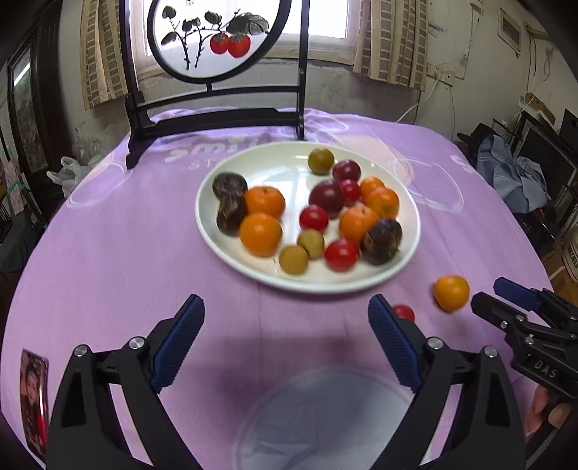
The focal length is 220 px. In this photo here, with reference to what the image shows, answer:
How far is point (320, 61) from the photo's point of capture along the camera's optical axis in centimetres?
74.7

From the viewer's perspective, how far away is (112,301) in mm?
173

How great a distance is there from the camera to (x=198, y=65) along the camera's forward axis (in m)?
0.29

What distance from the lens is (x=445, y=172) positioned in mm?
342

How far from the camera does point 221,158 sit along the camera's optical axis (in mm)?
334

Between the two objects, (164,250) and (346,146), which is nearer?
(164,250)

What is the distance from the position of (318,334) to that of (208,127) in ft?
1.35

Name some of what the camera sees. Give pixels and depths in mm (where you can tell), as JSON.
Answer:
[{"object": "white plate", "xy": [410, 235], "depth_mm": 211}, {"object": "round painted screen", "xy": [216, 36]}]

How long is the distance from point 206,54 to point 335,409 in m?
0.51

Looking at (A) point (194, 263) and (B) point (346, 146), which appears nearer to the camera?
(A) point (194, 263)

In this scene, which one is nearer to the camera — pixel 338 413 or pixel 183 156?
pixel 338 413

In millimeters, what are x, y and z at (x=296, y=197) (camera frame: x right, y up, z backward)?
(13, 51, -278)

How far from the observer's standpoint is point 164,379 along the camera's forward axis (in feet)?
0.20

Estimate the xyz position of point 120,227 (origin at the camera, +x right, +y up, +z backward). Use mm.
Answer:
(-223, 14, -239)

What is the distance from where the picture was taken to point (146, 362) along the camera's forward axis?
0.06 meters

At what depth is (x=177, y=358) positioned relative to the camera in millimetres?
77

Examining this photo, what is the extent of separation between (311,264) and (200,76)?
38.7 centimetres

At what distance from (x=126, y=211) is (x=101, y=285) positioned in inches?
4.79
